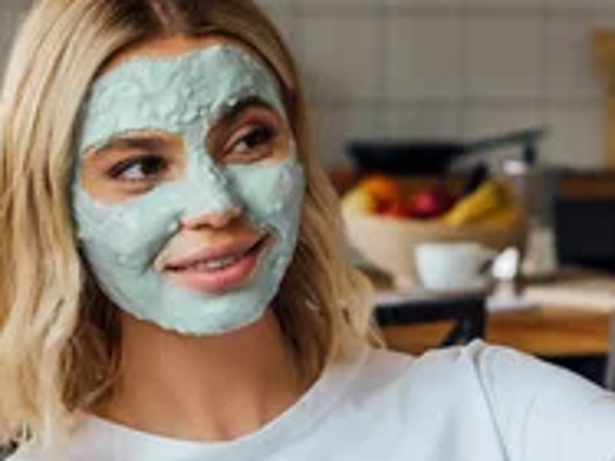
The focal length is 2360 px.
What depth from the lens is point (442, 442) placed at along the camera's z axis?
5.28 feet

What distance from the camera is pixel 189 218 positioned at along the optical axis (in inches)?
61.6

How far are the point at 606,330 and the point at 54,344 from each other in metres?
1.23

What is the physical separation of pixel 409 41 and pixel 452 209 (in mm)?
2265

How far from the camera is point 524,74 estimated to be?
18.1ft

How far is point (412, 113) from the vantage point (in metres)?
5.41

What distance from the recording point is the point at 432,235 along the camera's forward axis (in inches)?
120

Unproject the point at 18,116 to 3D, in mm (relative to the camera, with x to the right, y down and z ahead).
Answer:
(-194, -76, 1576)

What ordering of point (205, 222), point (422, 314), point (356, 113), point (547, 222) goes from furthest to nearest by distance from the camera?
point (356, 113), point (547, 222), point (422, 314), point (205, 222)

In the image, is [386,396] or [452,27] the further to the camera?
[452,27]

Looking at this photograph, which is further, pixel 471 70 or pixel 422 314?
pixel 471 70

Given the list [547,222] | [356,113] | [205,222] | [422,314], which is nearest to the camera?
[205,222]

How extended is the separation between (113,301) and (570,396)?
1.05 ft

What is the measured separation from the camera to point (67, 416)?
1.60 m

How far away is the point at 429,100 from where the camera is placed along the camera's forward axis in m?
5.42

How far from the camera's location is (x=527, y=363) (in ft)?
5.37

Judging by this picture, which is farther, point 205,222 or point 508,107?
point 508,107

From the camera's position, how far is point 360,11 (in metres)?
5.34

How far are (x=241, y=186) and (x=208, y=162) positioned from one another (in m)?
0.03

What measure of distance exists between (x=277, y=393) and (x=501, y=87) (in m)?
3.91

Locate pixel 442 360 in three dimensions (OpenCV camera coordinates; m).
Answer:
(0.09, 0.09, 1.66)

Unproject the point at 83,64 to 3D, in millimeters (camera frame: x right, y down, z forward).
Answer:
(-148, -110, 1561)

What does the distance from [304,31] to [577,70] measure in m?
0.70
